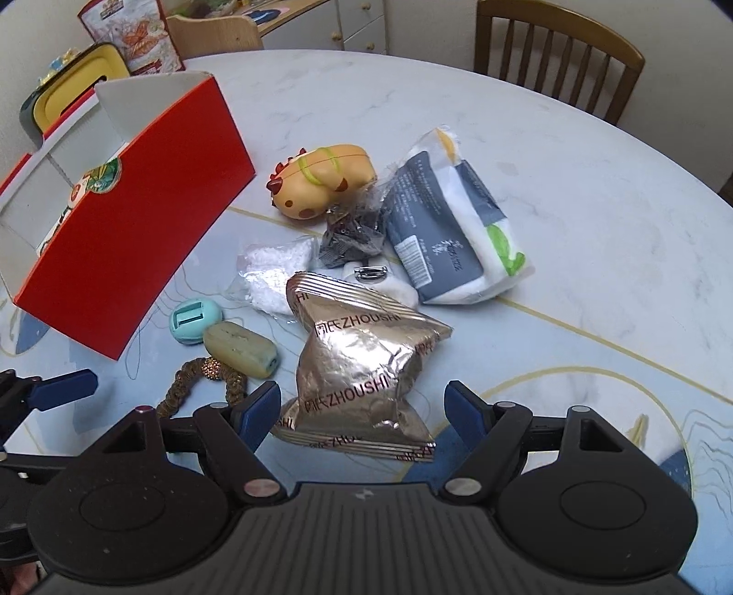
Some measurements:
Where along the depth axis is point x=343, y=121, counting from the camera? Roughly is fine. -> 31 centimetres.
Let me know the depth of point x=252, y=371. Roughly is fine. -> 19 centimetres.
Say how far point x=252, y=371 is from point x=343, y=121. Roughly is fine. -> 26 centimetres.
Measure the straight-line distance from point x=155, y=392 to point x=312, y=227. Roughly is fine. -> 17 centimetres.
Depth comparison between point x=312, y=227 and point x=631, y=491: which is farther? -> Point x=312, y=227.
Which sits in front relative to the camera, point x=518, y=37 or point x=155, y=392? -> Point x=155, y=392.
